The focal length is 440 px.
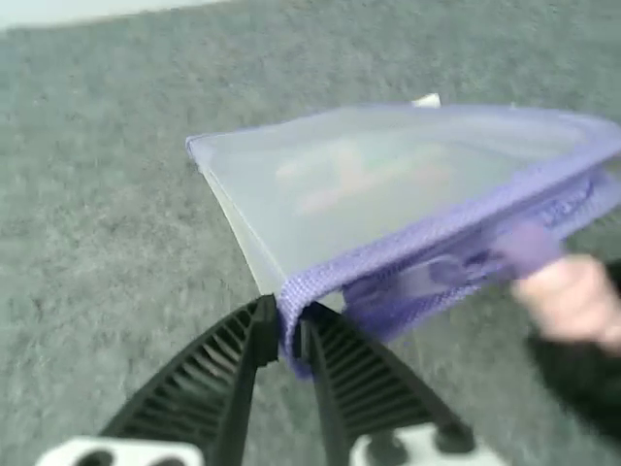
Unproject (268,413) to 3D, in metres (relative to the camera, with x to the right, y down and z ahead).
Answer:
(-0.020, 0.091, 0.223)

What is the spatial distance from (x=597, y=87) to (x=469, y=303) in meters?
0.238

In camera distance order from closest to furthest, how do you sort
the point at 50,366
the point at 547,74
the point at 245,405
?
1. the point at 245,405
2. the point at 50,366
3. the point at 547,74

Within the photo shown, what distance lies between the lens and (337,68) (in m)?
0.365

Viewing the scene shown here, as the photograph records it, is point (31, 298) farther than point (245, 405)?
Yes

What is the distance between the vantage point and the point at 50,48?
14.48 inches

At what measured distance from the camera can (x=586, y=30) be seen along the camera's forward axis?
0.401m

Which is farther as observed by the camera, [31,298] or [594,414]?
[31,298]

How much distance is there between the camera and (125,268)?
0.263m

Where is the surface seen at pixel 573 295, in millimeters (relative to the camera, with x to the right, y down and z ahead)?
(54, 13, 89)

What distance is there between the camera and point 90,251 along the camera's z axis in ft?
0.878

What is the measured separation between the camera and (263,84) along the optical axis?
1.156 ft

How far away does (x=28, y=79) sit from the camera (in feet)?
1.137

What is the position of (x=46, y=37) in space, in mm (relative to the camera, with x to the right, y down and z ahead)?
(-225, -168, 376)

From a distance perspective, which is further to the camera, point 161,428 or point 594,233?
point 594,233

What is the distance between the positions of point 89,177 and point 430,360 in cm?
24.7

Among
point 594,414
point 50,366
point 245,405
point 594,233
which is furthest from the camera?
point 594,233

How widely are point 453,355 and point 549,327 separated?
158mm

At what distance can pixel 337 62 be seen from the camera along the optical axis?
370 millimetres

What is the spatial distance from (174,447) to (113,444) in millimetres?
10

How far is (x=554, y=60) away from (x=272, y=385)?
356mm

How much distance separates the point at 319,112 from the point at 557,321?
0.274 metres

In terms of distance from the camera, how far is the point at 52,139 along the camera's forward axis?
12.35 inches
